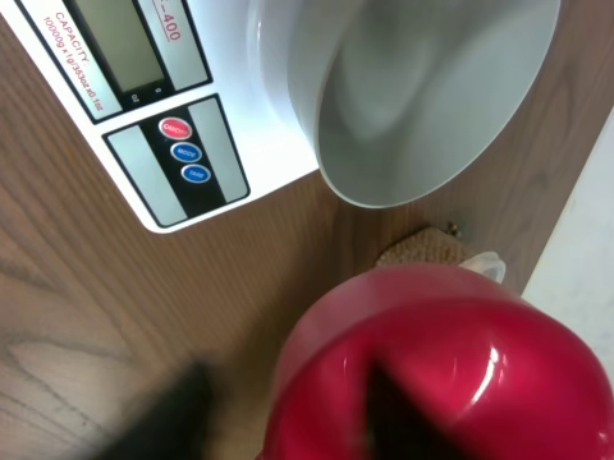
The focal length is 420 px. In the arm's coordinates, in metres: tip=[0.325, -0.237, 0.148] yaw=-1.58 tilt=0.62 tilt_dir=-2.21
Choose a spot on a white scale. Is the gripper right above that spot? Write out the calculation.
White scale: at (224, 93)
Spot straight below the gripper: (128, 104)
Offset right in the picture ≈ 0.042 m
Offset up in the picture ≈ -0.003 m
Picture right, in the arm's axes = (cos(yaw), sin(yaw)) = (cos(-1.58), sin(-1.58)) = (-0.009, -1.000)
Picture up, in the arm's axes = (-sin(yaw), cos(yaw)) = (1.000, -0.009)
Move = offset right × picture right + offset up × picture up = 0.042 × (-0.009, -1.000) + (-0.003) × (1.000, -0.009) = (-0.003, -0.042) m
New position = tip + move = (0.325, -0.237) + (-0.003, -0.042) = (0.322, -0.279) m
Distance to move = √((-0.003)² + (-0.042)²) = 0.042 m
Lined up (within 0.02 m)? 0.042 ≥ 0.02, so no
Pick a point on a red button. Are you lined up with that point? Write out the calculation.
Red button: at (175, 128)
Spot straight below the gripper: (128, 104)
Offset right in the picture ≈ 0.018 m
Offset up in the picture ≈ -0.016 m
Picture right, in the arm's axes = (cos(yaw), sin(yaw)) = (cos(-1.58), sin(-1.58)) = (-0.009, -1.000)
Picture up, in the arm's axes = (-sin(yaw), cos(yaw)) = (1.000, -0.009)
Move = offset right × picture right + offset up × picture up = 0.018 × (-0.009, -1.000) + (-0.016) × (1.000, -0.009) = (-0.016, -0.018) m
New position = tip + move = (0.325, -0.237) + (-0.016, -0.018) = (0.309, -0.255) m
Distance to move = √((-0.016)² + (-0.018)²) = 0.024 m
Lined up (within 0.02 m)? 0.024 ≥ 0.02, so no
